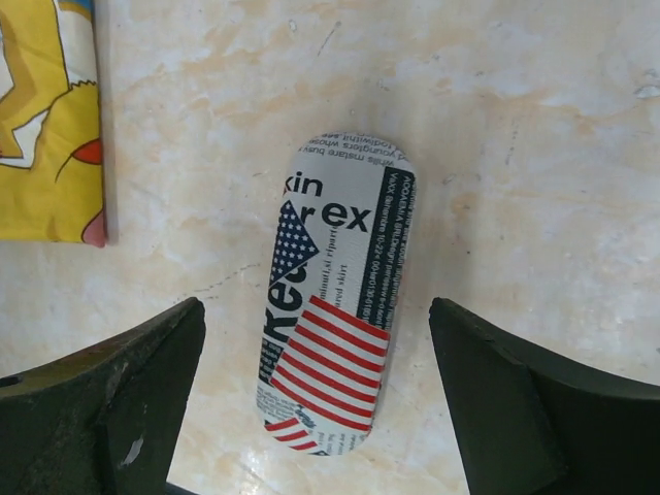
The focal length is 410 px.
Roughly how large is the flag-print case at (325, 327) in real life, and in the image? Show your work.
Real size ≈ 15.6 cm
Endpoints: (303, 452), (360, 134)
Size in the image = √((360 − 303)² + (452 − 134)²) = 323 px
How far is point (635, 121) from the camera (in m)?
0.17
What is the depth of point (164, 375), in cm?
11.1
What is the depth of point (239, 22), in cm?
22.1
